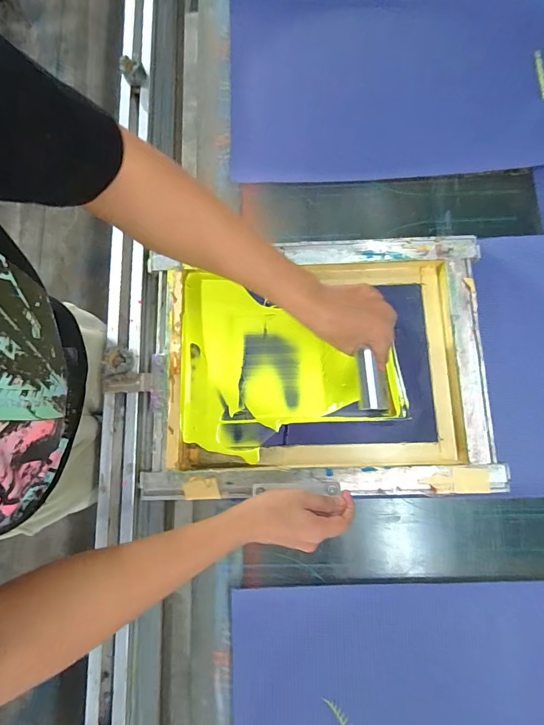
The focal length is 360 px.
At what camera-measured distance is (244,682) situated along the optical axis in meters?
0.488

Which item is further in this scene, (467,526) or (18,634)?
(467,526)

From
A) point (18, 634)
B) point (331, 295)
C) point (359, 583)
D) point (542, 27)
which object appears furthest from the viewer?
point (542, 27)

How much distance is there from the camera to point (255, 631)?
0.497 meters

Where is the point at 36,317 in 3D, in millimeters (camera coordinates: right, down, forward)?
(-215, -41, 328)

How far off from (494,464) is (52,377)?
0.553 m

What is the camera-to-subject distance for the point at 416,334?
21.54 inches

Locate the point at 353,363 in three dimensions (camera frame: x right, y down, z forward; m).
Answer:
(0.121, 0.001, 0.539)

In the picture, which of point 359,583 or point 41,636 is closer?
point 41,636

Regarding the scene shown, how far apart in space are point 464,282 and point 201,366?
41.8 centimetres

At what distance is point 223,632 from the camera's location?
19.66 inches

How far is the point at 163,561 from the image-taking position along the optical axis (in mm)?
352

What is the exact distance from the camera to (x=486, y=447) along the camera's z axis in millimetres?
499

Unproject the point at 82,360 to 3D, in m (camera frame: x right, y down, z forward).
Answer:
(-0.285, -0.003, 0.543)

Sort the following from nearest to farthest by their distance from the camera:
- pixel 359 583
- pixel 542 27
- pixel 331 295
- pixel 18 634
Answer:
pixel 18 634, pixel 331 295, pixel 359 583, pixel 542 27

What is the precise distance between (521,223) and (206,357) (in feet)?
1.770

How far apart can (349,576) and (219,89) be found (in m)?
0.851

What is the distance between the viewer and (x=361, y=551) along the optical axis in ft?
1.672

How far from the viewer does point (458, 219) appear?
0.587 meters

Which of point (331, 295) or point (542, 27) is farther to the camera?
point (542, 27)

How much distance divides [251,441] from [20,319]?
1.088ft

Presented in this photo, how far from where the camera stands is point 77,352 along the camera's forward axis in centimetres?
52.5

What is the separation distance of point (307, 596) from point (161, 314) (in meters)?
0.456
